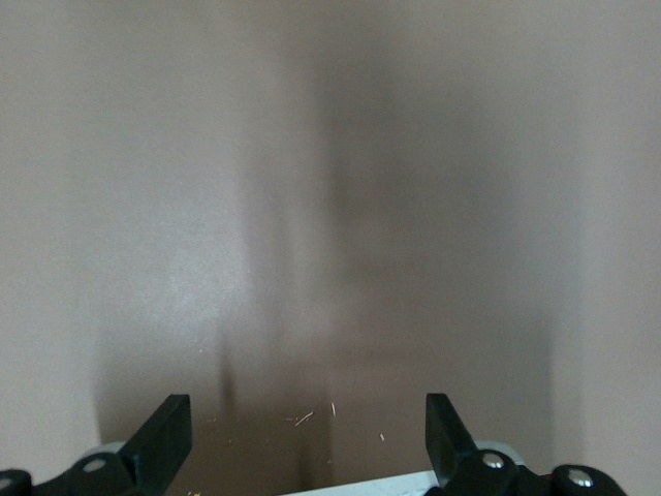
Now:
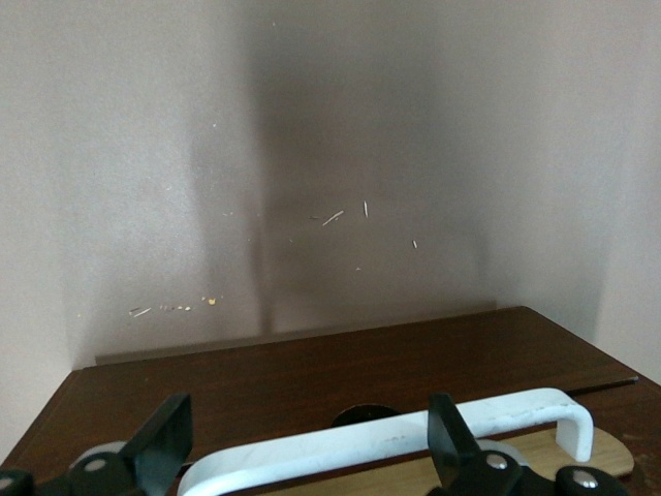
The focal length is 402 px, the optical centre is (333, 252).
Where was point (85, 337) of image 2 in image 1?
out of view
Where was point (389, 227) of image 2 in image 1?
[357, 423]
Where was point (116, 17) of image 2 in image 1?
[125, 278]
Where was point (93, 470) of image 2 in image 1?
on the gripper
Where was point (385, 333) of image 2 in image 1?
out of view
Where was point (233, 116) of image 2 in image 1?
[216, 342]
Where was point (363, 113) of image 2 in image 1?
[326, 330]
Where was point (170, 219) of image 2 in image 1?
hidden
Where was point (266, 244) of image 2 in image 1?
[246, 443]
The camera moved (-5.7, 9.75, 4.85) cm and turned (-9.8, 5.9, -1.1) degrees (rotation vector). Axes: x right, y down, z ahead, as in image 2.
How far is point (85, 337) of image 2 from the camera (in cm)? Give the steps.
Same point in image 1: out of view, so can't triangulate
Depth by eye ≈ 25.9 cm
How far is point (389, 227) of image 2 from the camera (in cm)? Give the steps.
Same point in image 1: (357, 423)
Lens distortion: small
With the camera's turn undone = (357, 423) rotated by (9.8, -5.9, 1.1) degrees = (313, 347)
Disparity in y = 347 − 227 = 120 px
Pixels from centre = 347 − 252 = 95 px
Depth = (focal length × move down − pixels from centre × move ahead) / disparity = (402 × 9.75 − 95 × 4.85) / 120 = (3919.5 − 460.75) / 120 = 3458.75 / 120 = 28.8 cm
